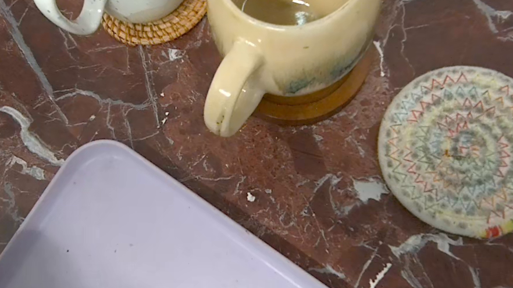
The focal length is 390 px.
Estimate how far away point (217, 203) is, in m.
0.273
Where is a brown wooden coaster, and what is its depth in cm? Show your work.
Position in the image: (309, 108)
Endpoints: (264, 119), (366, 76)
Apparent size = sqrt((366 - 264)^2 + (119 - 76)^2) = 111 px
Physical size: about 7.5 cm
Depth = focal length * physical size / apparent size = 390 * 7.5 / 111 = 26.4 cm
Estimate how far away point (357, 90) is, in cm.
27.1
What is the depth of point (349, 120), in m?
0.274
